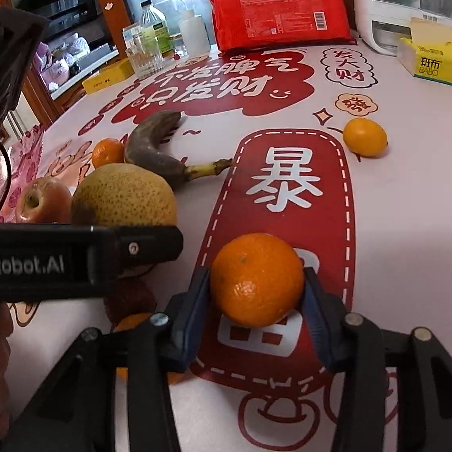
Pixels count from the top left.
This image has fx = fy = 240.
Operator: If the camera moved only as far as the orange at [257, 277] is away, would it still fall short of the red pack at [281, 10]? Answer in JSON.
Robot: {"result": "yes"}
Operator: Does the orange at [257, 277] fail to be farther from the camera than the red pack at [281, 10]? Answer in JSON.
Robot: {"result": "yes"}
